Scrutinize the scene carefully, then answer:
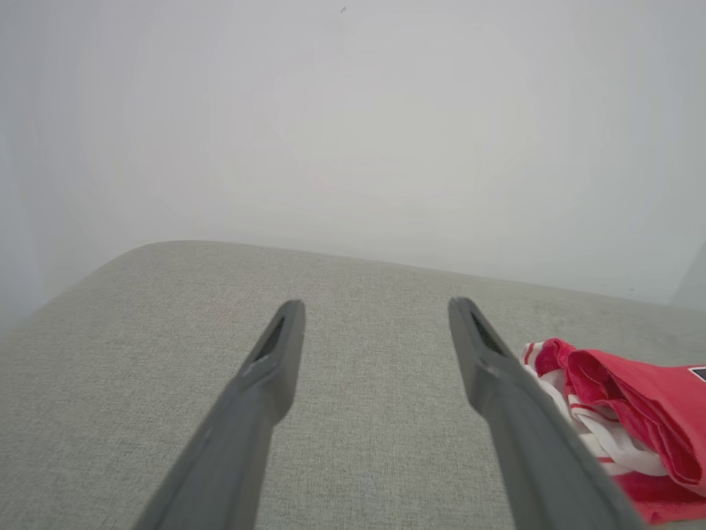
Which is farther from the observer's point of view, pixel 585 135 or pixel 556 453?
pixel 585 135

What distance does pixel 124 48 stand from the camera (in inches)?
22.54

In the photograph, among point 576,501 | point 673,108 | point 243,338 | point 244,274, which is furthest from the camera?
point 673,108

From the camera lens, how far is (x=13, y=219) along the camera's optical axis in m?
0.73

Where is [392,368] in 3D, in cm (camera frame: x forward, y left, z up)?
(31.0, -3.4, -8.8)

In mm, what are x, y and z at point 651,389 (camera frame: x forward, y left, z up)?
(228, -202, -85)

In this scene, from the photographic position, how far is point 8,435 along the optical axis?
0.783 feet

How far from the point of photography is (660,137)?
0.59 metres

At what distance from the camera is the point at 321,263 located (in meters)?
0.47

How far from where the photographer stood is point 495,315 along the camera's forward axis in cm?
38.1

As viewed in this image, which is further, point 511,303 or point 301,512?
point 511,303

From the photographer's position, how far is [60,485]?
21.7 centimetres

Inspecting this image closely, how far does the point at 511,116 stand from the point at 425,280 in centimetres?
36.2

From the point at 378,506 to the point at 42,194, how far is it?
0.83m

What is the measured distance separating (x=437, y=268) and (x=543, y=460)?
2.273 ft

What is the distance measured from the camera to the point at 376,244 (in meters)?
0.71

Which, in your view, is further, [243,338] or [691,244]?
[691,244]

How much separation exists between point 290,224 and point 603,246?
0.63m

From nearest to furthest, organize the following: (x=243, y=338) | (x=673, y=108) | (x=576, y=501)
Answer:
(x=576, y=501) < (x=243, y=338) < (x=673, y=108)

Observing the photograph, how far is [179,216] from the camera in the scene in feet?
2.33

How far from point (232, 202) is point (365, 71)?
0.33m

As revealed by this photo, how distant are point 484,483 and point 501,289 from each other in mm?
249

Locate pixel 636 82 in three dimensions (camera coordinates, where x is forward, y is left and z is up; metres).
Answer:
(0.548, -0.476, 0.307)
